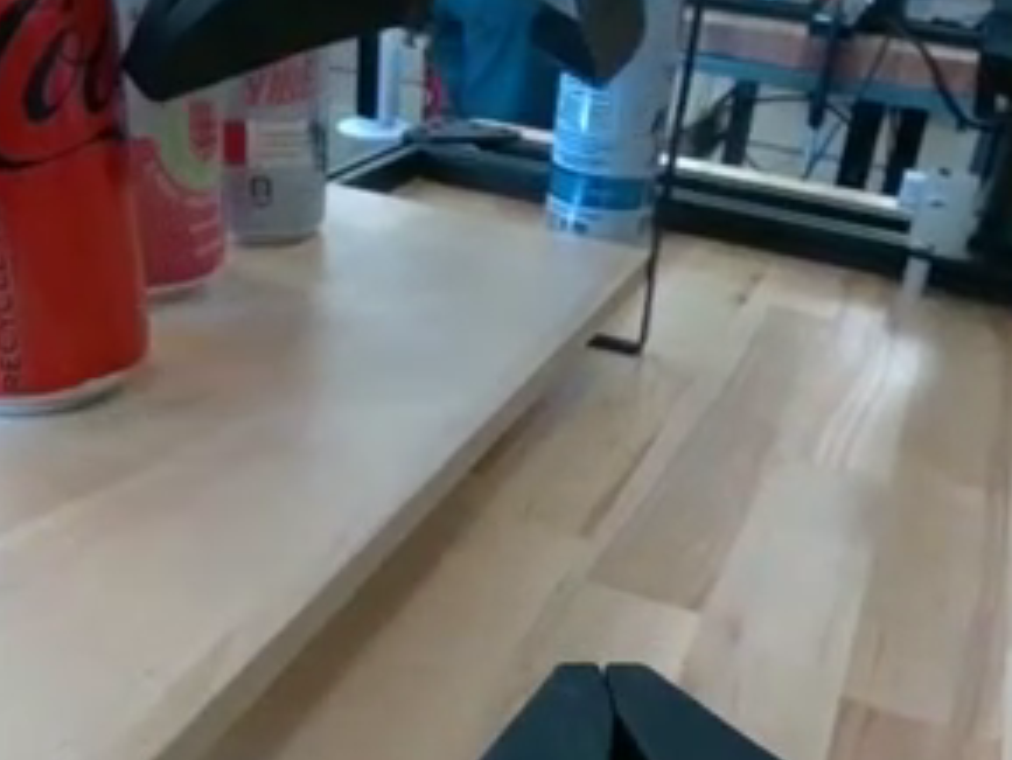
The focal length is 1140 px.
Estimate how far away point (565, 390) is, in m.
0.473
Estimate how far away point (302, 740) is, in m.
0.281
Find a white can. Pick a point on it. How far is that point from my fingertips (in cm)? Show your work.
Where the fingertips would meet: pixel (610, 721), depth: about 11.0 cm
White can: pixel (611, 124), depth: about 57.4 cm
Ahead = object depth - fingertip depth = 57.4 - 11.0 = 46.4 cm
Right of the fingertips: about 4.3 cm
Down from the fingertips: about -22.1 cm
Straight-line distance = sqrt(ahead^2 + right^2 + down^2) = sqrt(46.4^2 + 4.3^2 + (-22.1)^2) = 51.6 cm
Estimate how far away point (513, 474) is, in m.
0.406
